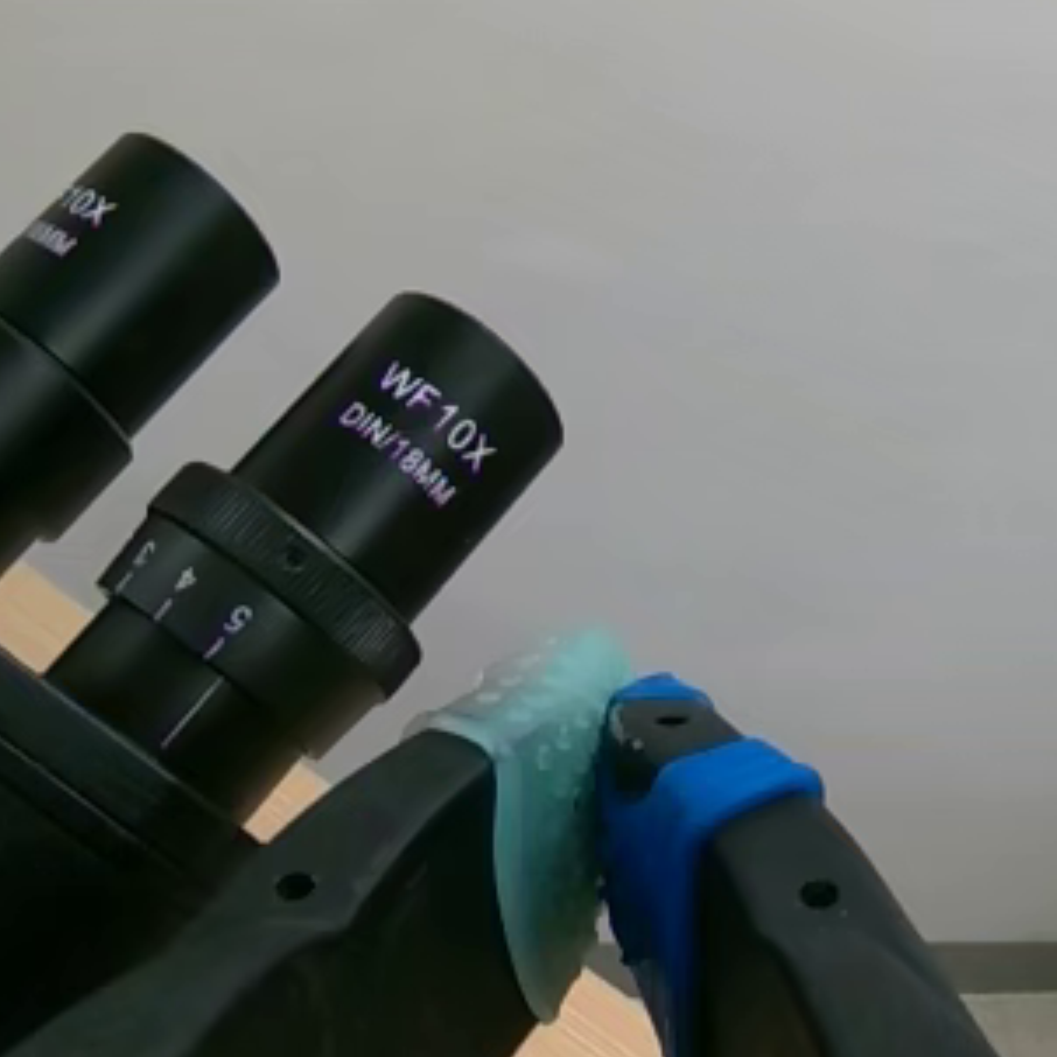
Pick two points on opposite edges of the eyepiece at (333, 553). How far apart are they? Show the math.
Real size ~ 2.9 cm
Opposite edges: (202, 466), (418, 610)
Size in the image = sqrt((418 - 202)**2 + (610 - 466)**2) = 260 px
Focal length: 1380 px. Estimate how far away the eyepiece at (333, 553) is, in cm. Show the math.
Depth = focal length * real size / size in the image = 1380 * 2.9 / 260 = 15.4 cm
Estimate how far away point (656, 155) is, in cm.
94.1
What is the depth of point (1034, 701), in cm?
129.5
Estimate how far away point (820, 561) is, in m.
1.17
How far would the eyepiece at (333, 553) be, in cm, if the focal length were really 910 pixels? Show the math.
Depth = focal length * real size / size in the image = 910 * 2.9 / 260 = 10.2 cm
